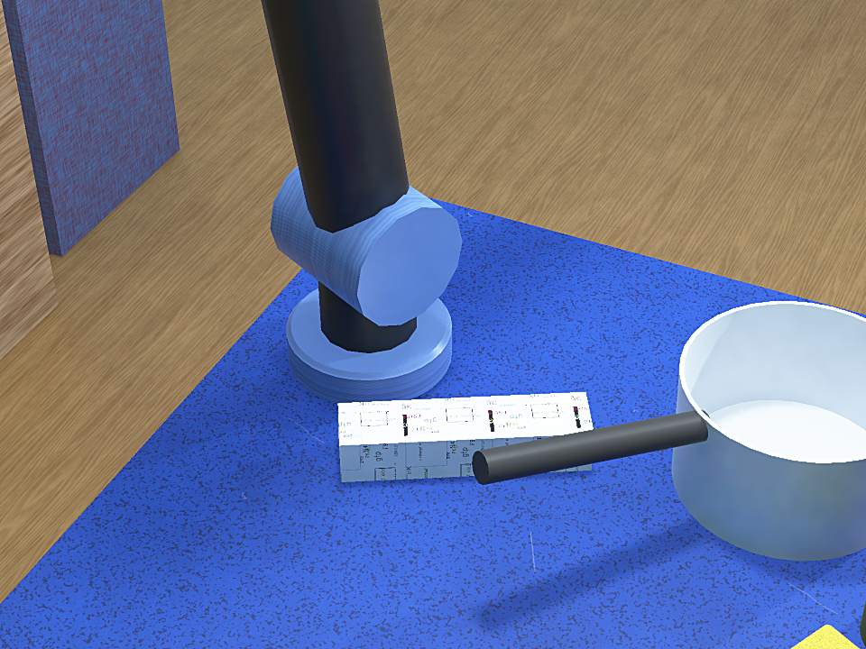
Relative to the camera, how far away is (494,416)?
1.190 metres

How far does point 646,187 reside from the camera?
268.0 centimetres

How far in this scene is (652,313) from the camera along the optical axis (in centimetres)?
134.3

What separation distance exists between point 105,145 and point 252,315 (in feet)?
1.252

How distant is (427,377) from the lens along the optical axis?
4.119ft

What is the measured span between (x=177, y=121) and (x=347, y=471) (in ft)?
5.778

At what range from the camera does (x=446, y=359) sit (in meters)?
1.274

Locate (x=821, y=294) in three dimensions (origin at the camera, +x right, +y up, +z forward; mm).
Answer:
(577, 45, 2457)

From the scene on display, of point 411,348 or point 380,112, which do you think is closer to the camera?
point 380,112

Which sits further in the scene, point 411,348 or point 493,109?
point 493,109

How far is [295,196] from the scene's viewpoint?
1.211 m

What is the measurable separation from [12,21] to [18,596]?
1.356m

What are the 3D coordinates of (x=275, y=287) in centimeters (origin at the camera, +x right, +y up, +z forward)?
(-23.6, 5.5, 247.6)

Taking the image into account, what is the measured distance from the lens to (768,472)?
3.560 feet

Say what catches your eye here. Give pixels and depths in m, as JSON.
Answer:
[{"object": "pot", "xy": [763, 401], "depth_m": 1.252}]

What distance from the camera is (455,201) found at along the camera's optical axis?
265.0cm

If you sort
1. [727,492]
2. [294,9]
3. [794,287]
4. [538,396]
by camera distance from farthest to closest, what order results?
[794,287] → [538,396] → [727,492] → [294,9]

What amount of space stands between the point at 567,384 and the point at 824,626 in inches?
11.98
